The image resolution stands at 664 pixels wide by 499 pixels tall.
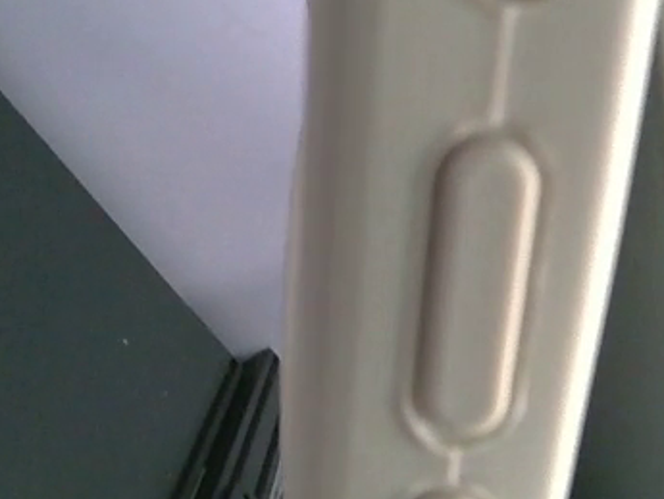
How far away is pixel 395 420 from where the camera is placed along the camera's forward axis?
0.06 m

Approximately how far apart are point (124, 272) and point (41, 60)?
0.22m

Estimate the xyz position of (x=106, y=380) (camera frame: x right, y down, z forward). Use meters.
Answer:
(-0.176, 0.103, 0.602)

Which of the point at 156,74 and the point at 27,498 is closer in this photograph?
the point at 27,498

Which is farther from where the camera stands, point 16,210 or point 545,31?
point 16,210

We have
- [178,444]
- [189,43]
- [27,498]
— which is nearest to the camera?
[27,498]

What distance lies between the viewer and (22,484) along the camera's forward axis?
1.587 ft

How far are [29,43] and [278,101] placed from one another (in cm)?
23.8

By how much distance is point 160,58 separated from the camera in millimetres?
715

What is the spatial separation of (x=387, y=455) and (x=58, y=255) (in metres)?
0.62

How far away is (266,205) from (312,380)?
717mm

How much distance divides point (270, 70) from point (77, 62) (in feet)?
0.60

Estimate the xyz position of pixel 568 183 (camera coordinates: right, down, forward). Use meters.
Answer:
(0.016, -0.004, 0.051)

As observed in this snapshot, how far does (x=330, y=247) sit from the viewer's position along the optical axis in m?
0.05

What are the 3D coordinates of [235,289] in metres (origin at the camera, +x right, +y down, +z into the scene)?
(-0.101, 0.043, 0.808)

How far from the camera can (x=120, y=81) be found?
0.73 meters

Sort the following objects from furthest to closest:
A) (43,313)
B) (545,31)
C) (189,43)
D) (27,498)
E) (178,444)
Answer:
(189,43) → (178,444) → (43,313) → (27,498) → (545,31)

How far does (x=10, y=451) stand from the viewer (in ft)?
1.61

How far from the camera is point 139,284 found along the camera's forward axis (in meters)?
0.71

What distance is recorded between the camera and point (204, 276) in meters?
0.80

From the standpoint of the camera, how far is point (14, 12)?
707mm

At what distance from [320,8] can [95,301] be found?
2.066 ft

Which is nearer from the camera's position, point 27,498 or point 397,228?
point 397,228
